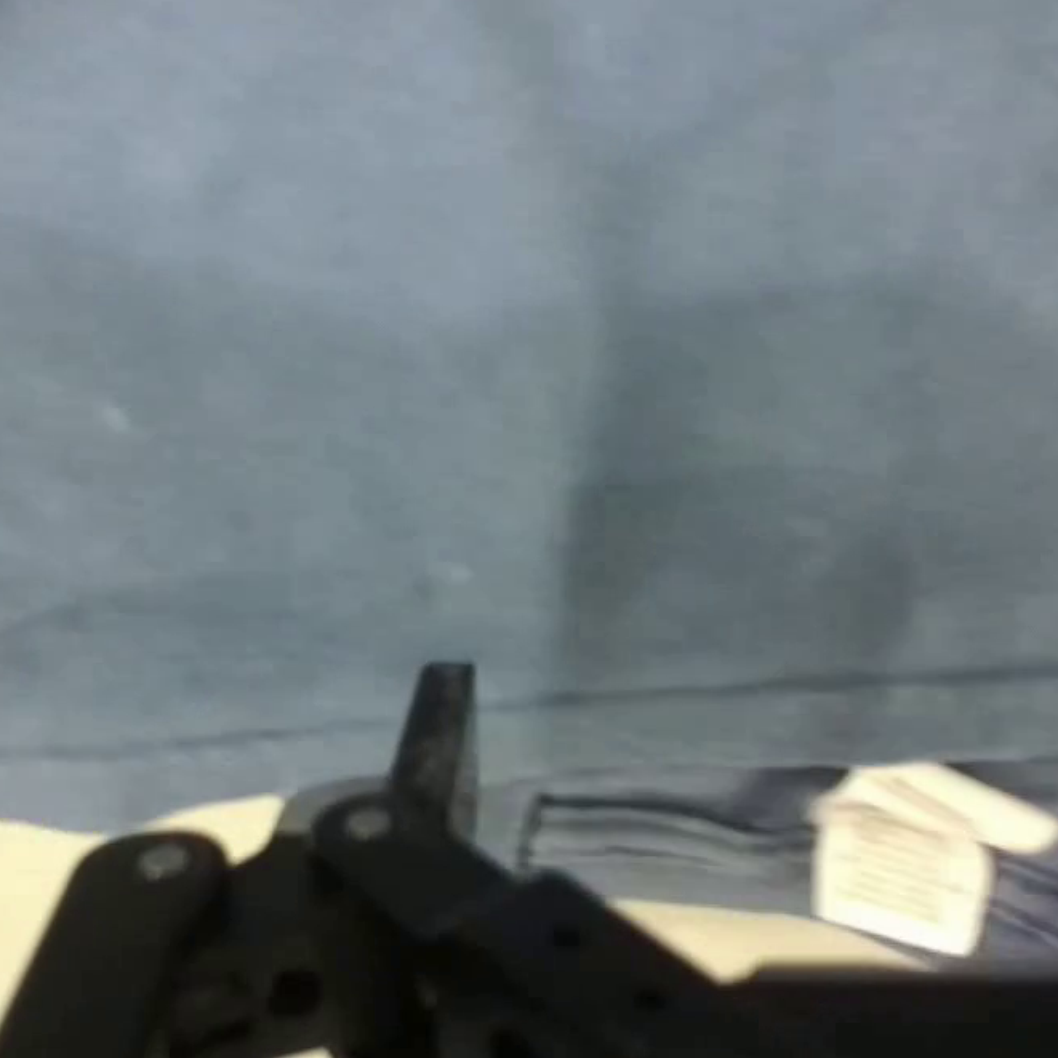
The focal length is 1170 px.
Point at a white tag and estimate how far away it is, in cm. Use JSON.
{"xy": [903, 882], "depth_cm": 21.3}
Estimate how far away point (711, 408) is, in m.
0.183
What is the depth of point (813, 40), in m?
0.159
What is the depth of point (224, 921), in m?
0.108
